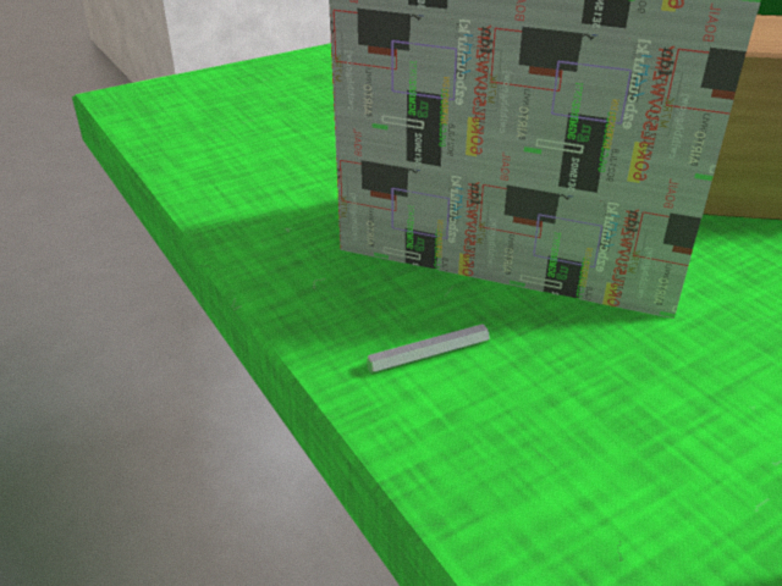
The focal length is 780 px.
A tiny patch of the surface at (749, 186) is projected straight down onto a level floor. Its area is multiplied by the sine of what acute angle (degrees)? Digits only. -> 0
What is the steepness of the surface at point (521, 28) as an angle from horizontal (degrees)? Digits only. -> 90
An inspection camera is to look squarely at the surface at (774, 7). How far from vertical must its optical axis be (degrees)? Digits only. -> 54
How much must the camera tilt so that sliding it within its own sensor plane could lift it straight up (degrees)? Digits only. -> 36
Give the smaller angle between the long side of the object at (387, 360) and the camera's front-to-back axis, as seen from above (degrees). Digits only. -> 67
